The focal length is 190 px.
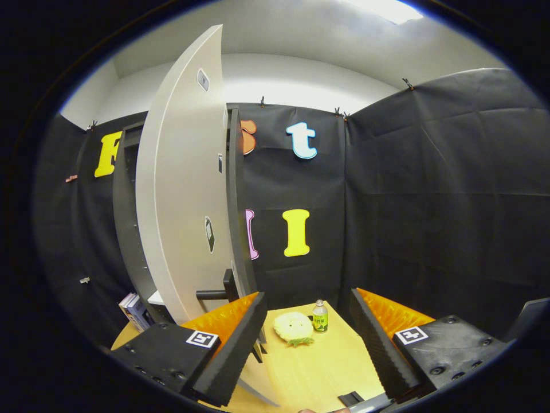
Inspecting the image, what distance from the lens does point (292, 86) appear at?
0.923 m

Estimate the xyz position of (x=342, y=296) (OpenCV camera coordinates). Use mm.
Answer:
(396, 644, 983)

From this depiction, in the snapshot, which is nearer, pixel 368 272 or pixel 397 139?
pixel 397 139

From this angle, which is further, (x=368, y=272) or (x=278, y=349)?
(x=368, y=272)

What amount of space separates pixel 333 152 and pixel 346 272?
0.785 meters

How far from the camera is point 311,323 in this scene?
0.634 metres

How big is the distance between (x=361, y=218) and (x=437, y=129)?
0.627 m

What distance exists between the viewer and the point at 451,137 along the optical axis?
0.396 metres

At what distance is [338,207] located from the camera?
3.209ft

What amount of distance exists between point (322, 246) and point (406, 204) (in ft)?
1.685

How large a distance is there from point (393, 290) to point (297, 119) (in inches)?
43.75

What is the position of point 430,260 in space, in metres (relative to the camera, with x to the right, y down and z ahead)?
(0.582, 0.234, 0.506)

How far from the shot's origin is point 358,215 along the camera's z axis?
0.915 meters

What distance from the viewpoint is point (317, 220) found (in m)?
0.960

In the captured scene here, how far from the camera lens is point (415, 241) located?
23.08 inches

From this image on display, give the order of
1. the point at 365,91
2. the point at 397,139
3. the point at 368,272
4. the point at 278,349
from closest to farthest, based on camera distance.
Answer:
the point at 278,349, the point at 397,139, the point at 368,272, the point at 365,91

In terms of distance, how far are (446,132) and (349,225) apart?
73.2 centimetres

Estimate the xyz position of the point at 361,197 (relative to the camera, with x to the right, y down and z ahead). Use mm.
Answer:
(440, -56, 893)

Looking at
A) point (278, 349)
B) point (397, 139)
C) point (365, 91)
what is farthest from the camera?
point (365, 91)

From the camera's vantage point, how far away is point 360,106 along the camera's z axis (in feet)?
3.278

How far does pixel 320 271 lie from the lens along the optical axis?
3.203 feet

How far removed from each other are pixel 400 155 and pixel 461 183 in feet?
1.034

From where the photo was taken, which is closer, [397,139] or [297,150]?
[397,139]
